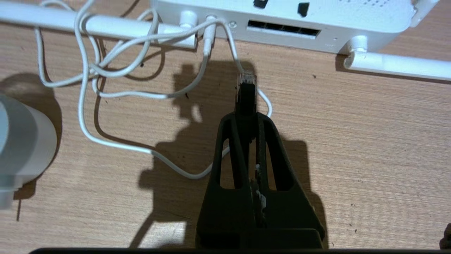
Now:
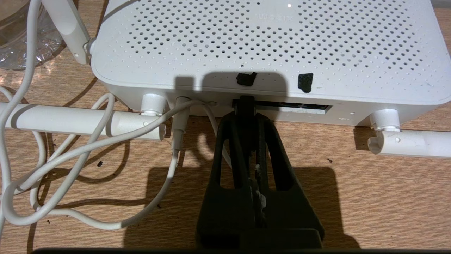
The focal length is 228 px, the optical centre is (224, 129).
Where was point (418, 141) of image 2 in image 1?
[377, 59]
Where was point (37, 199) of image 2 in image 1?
[97, 88]
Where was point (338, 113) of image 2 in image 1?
[325, 39]
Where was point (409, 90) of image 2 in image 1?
[376, 20]
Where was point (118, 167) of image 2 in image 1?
[157, 68]
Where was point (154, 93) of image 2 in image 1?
[190, 10]
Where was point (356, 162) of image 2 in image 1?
[333, 79]
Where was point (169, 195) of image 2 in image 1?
[196, 91]
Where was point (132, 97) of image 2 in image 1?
[171, 13]
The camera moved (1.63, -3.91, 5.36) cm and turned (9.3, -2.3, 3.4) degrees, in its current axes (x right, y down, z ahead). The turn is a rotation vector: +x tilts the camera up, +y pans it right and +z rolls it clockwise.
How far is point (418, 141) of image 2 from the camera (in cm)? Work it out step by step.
Match in image 1: (377, 59)
Lens distortion: small
With the camera's turn undone = (377, 59) rotated by (-9.3, 2.3, -3.4) degrees = (381, 88)
Parallax in y = 88 − 141 = -53 px
Pixels from centre = 88 − 129 = -41 px
Depth = (focal length × move down − pixels from centre × move ahead) ÷ parallax = (228 × (-3.91) − (-41) × 5.36) ÷ (-53) = (-891.48 − (-219.76)) ÷ (-53) = -671.72 ÷ (-53) = 12.7 cm
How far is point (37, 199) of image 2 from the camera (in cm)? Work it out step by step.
Match in image 1: (97, 88)
Lens distortion: small
With the camera's turn undone = (97, 88) rotated by (-9.3, 2.3, -3.4) degrees = (109, 133)
Parallax in x = 109 − 37 = 72 px
Pixels from centre = 109 − 224 = -115 px
Depth = (focal length × move right − pixels from centre × move ahead) ÷ parallax = (228 × 1.63 − (-115) × 5.36) ÷ 72 = (371.64 − (-616.4)) ÷ 72 = 988.04 ÷ 72 = 13.7 cm
